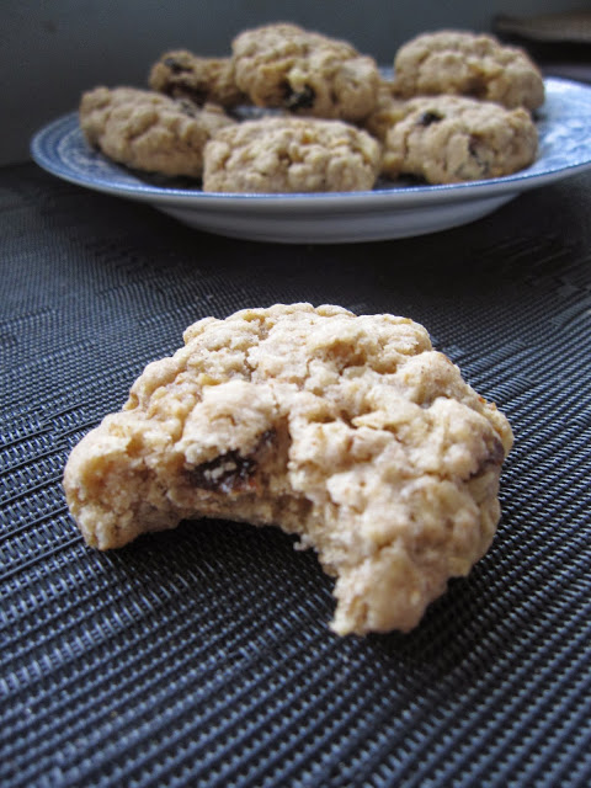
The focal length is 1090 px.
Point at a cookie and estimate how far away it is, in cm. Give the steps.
Pixel: (308, 452)
Endpoints: (94, 430), (496, 482)
Size in pixels = √((496 − 94)² + (482 − 430)²) = 405 px
Actual size ≈ 6.0 cm
Distance = focal length × actual size ÷ size in pixels = 1090 × 6.0 ÷ 405 = 16.1 cm
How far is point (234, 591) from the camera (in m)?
0.16
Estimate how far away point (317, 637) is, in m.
0.15
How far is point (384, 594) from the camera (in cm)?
14.9
